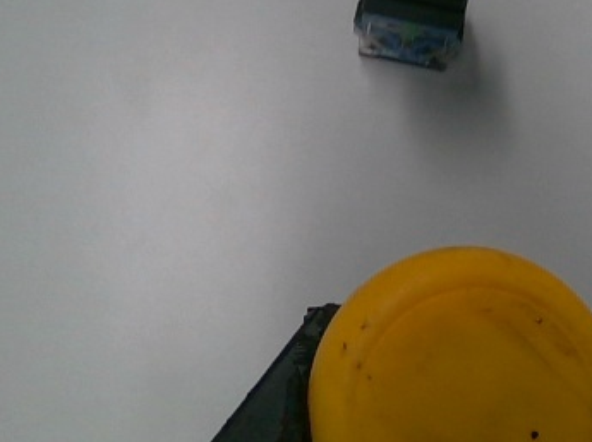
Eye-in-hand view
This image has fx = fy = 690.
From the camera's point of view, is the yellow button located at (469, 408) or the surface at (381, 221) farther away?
It would be the surface at (381, 221).
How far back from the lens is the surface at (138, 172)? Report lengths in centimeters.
Maybe 21.9 centimeters.
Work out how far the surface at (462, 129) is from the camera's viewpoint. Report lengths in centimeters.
Estimated at 22.1 centimeters.
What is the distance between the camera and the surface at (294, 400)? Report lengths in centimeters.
7.8 centimeters, roughly.
